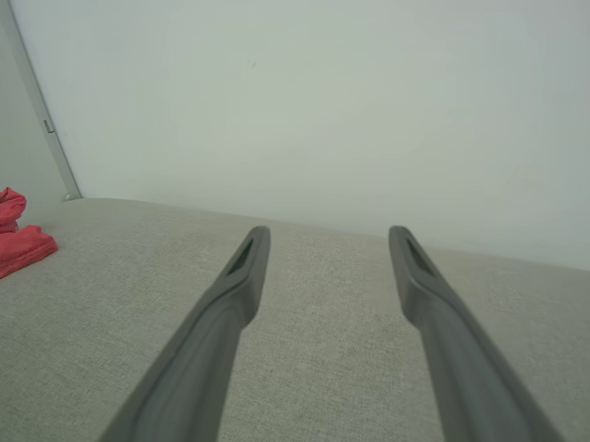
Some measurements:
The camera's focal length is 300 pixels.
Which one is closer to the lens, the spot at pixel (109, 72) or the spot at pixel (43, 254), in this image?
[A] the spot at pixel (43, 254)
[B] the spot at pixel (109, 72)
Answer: A
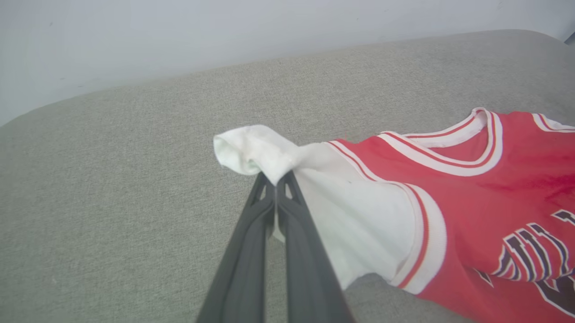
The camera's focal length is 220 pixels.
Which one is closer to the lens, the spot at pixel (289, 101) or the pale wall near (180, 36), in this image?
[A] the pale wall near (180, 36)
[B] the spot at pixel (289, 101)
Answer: B
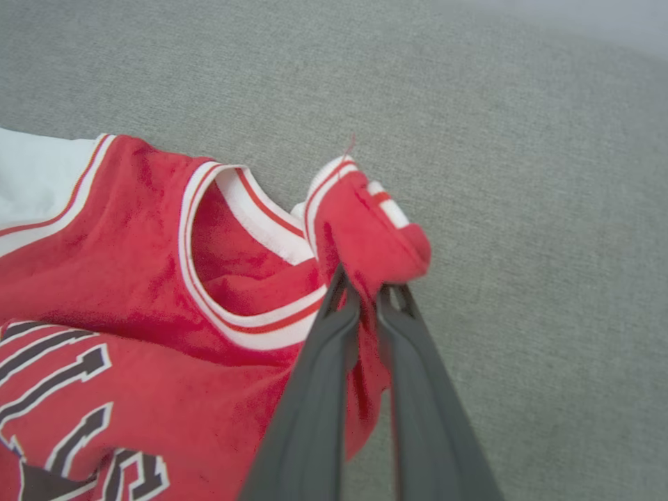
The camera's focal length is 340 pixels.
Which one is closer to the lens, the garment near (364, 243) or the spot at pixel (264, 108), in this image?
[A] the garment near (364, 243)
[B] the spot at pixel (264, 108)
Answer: A
